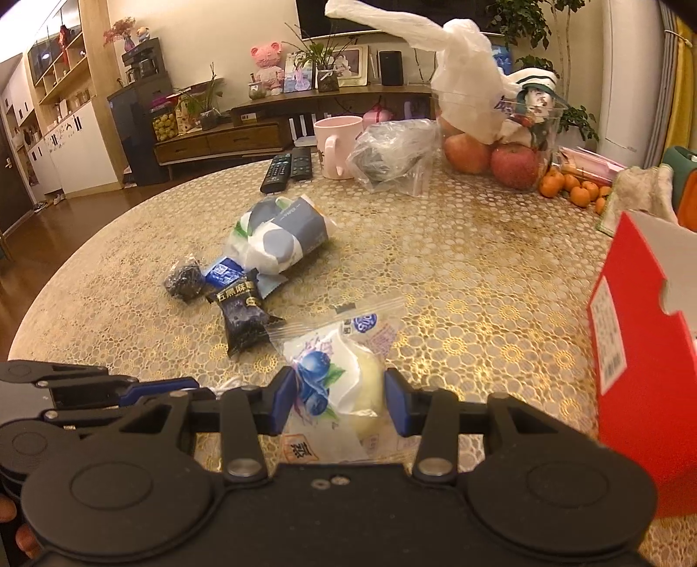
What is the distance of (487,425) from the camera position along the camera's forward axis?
79 millimetres

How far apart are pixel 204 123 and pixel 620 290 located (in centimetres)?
231.3

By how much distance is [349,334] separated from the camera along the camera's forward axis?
14.3cm

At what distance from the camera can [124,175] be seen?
7.815 feet

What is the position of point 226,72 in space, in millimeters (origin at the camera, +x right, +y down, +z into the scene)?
(-809, -1566, 1749)

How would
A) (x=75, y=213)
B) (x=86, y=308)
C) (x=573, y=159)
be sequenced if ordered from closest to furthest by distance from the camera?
(x=86, y=308) < (x=573, y=159) < (x=75, y=213)

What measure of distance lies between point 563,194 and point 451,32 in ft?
0.999

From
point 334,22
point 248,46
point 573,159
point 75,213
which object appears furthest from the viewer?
point 75,213

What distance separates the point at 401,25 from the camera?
0.268 metres

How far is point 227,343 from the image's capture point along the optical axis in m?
0.258

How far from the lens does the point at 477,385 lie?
21.4 cm

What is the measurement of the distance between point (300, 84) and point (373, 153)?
1.696m

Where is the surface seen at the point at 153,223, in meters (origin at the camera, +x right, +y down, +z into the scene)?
(-0.337, -0.132, 0.499)

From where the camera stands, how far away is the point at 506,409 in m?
0.077

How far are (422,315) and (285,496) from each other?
0.238m

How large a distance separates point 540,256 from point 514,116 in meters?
0.226

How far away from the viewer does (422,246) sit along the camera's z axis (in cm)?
34.5

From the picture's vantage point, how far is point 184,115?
1882 millimetres

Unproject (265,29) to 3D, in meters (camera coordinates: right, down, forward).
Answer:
(-0.486, -1.684, 1.470)

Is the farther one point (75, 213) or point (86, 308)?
point (75, 213)

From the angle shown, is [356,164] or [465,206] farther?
[356,164]

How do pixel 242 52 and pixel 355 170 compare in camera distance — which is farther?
pixel 242 52

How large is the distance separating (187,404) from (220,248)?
1.133ft
